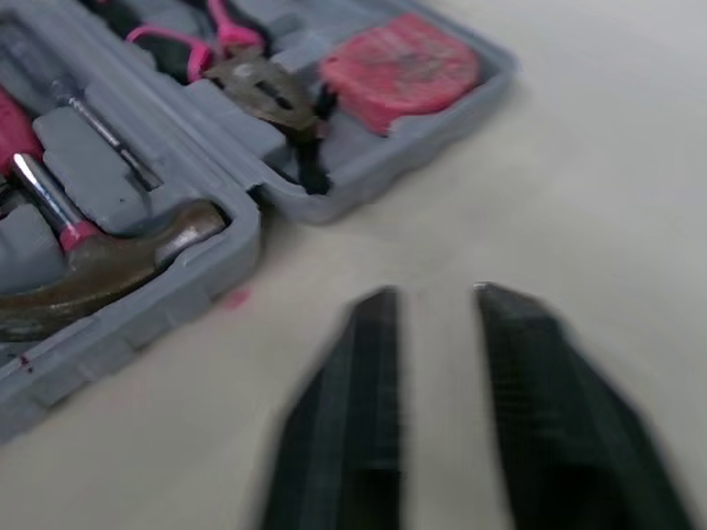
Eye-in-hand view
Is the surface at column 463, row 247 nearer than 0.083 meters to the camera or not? no
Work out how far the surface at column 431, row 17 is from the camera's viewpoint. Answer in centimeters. About 23.9 centimeters.
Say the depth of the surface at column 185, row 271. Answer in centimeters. I'd say 15.8 centimeters.
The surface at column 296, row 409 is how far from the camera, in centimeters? It's about 7.5 centimeters away.
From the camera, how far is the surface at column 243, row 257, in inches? Estimated at 6.5 inches.
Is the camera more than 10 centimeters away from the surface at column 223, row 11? yes
